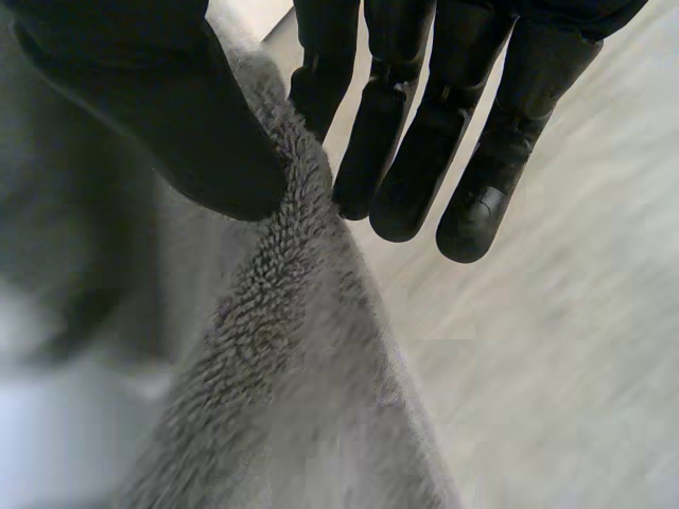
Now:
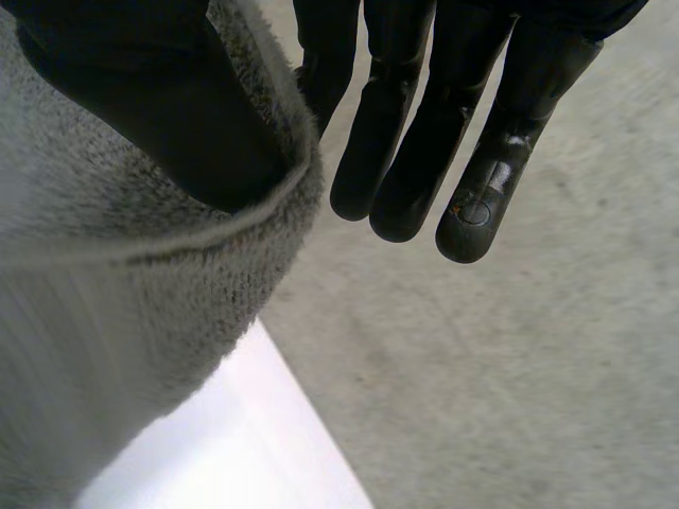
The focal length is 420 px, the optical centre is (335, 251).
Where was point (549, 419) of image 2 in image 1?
out of view
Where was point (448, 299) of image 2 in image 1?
[613, 458]
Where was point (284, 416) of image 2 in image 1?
out of view
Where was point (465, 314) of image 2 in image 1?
[645, 477]
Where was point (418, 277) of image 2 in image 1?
[563, 432]
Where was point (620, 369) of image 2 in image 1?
out of view
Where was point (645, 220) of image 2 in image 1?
out of view
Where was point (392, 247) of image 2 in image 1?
[518, 398]
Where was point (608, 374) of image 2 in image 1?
out of view
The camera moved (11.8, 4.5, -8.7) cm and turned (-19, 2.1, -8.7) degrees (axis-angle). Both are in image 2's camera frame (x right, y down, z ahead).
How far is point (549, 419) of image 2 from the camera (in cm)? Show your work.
Same point in image 1: out of view, so can't triangulate
Depth ≈ 65.4 cm
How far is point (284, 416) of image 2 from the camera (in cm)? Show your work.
Same point in image 1: out of view, so can't triangulate
Depth ≈ 70.6 cm
